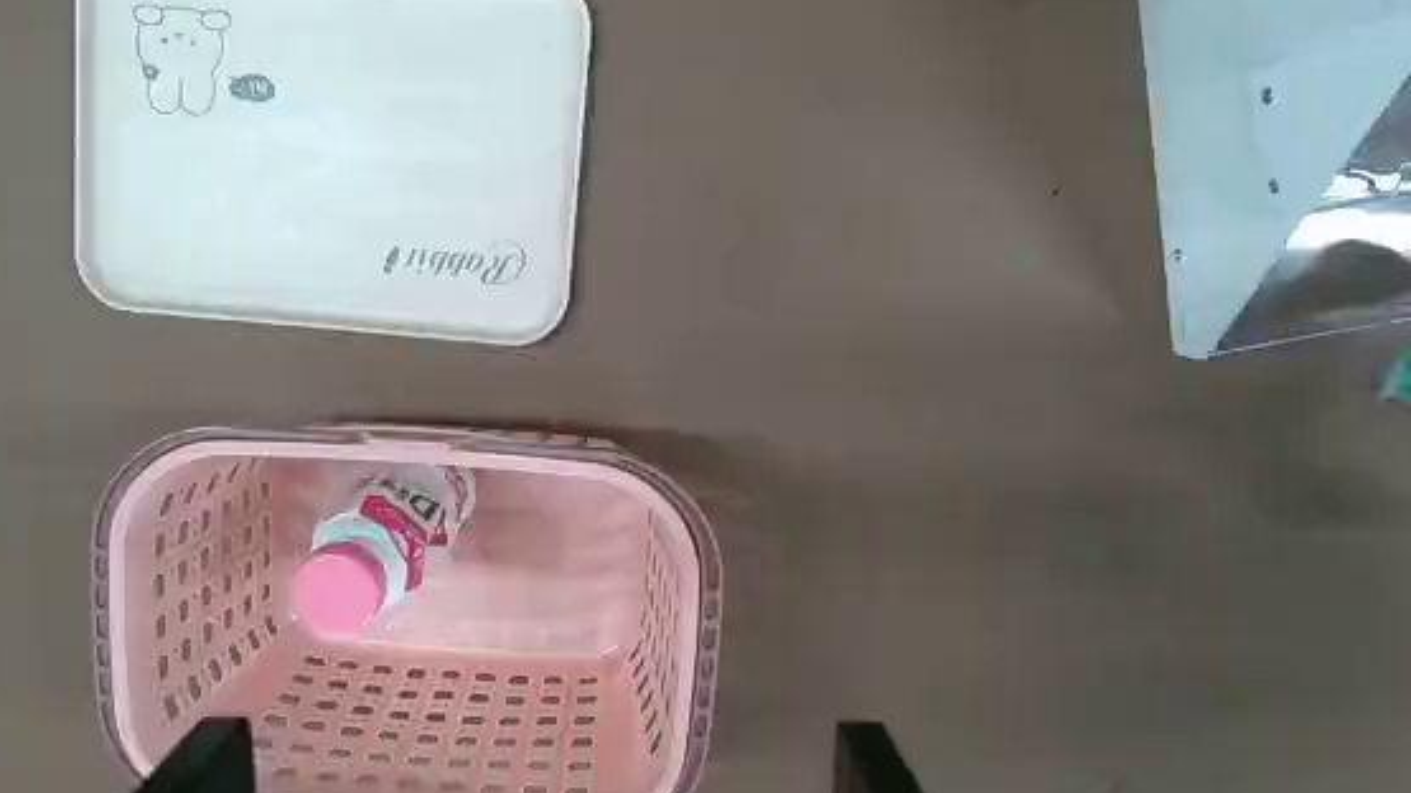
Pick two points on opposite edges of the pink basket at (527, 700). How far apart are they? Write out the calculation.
Real span ≈ 29.7 cm
Edge pixels: (95, 608), (714, 650)
Span in the image = √((714 − 95)² + (650 − 608)²) = 620 px
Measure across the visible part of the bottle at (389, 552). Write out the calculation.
Real span ≈ 5.0 cm
Edge pixels: (345, 509), (419, 582)
Span in the image = √((419 − 345)² + (582 − 509)²) = 104 px
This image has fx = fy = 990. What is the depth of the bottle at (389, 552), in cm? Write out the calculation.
Depth = focal length × real span ÷ span in the image = 990 × 5.0 ÷ 104 = 47.6 cm
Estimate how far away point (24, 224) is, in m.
0.61
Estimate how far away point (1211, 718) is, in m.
0.65
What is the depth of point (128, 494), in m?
0.46
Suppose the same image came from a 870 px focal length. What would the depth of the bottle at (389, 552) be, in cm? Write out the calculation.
Depth = focal length × real span ÷ span in the image = 870 × 5.0 ÷ 104 = 41.8 cm
